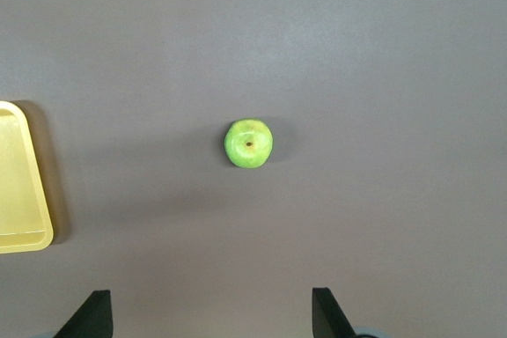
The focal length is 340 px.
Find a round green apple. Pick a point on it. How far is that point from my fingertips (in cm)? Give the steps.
Where the fingertips would meet: pixel (212, 295), depth ≈ 16.4 cm
Round green apple: pixel (248, 139), depth ≈ 51.7 cm
Forward = object depth - fingertip depth = 51.7 - 16.4 = 35.3 cm
Right of the fingertips ≈ 3.2 cm
Down from the fingertips ≈ -10.8 cm
Total distance = sqrt(forward^2 + right^2 + down^2) = sqrt(35.3^2 + 3.2^2 + (-10.8)^2) = 37.1 cm
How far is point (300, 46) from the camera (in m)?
0.544
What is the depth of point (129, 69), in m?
0.556
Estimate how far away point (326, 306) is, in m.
0.129
